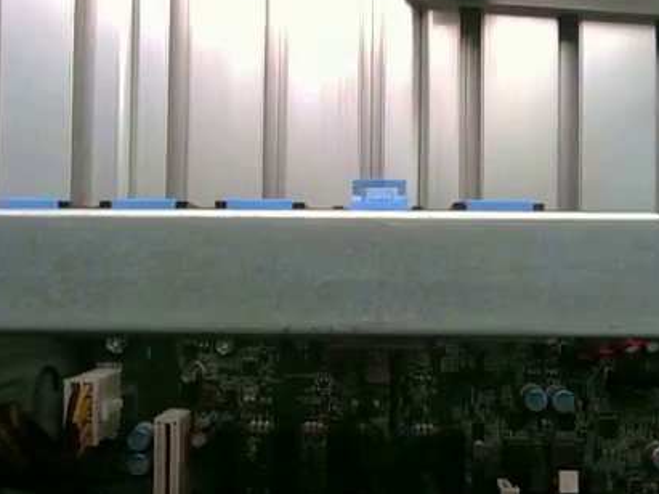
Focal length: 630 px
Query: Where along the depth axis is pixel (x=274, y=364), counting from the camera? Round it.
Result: I'd estimate 0.24 metres.
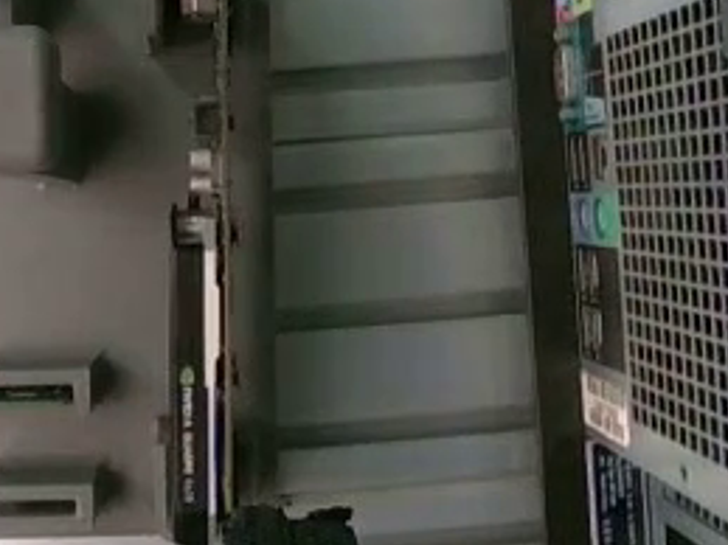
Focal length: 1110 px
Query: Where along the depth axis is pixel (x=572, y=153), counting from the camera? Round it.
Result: I'd estimate 0.36 metres.
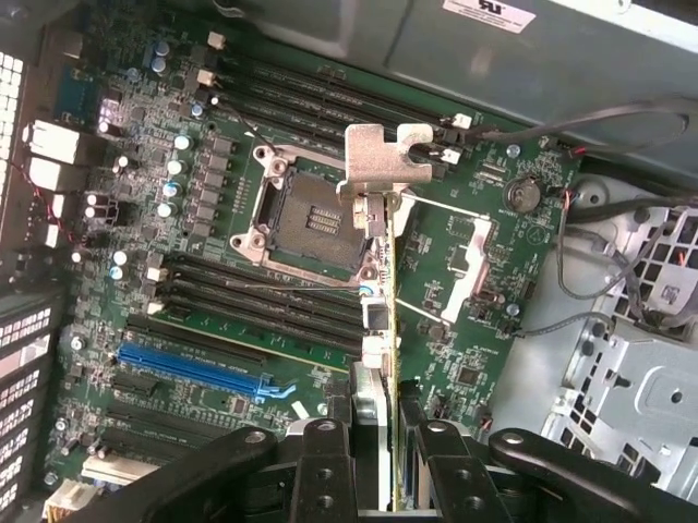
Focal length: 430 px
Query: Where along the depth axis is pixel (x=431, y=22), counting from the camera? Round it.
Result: I'd estimate 0.17 metres.
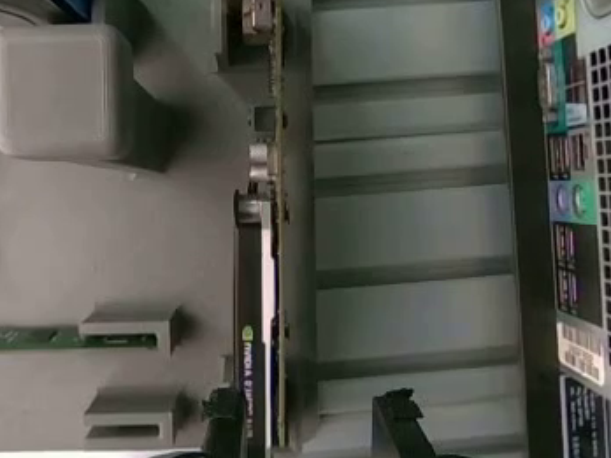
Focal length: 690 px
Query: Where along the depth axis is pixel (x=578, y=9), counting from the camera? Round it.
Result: I'd estimate 0.25 metres.
